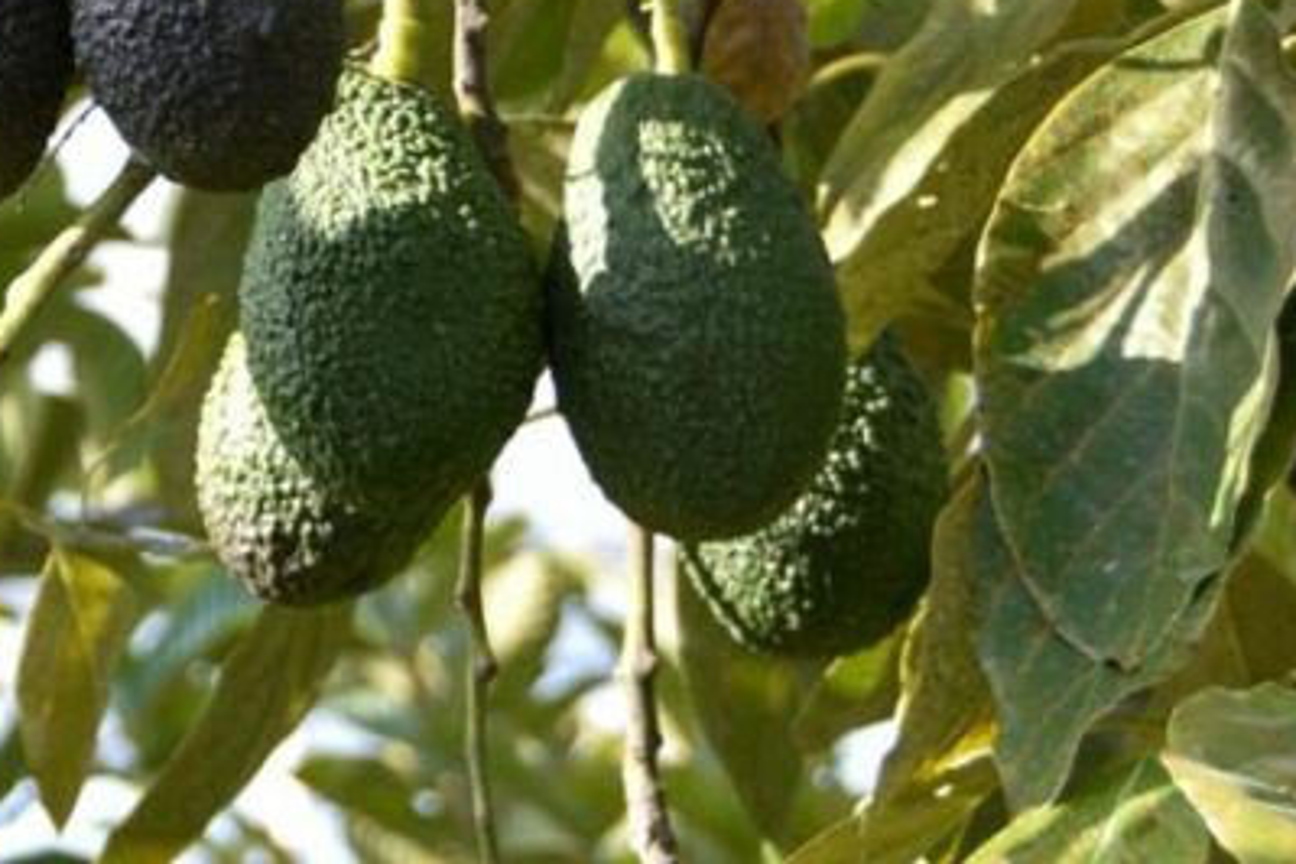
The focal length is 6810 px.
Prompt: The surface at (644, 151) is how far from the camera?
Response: 1.44 m.

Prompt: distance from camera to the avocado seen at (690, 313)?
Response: 1.40 m.

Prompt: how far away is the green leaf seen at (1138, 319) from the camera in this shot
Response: 1.47 m.

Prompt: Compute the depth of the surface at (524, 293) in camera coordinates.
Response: 1.44 m.

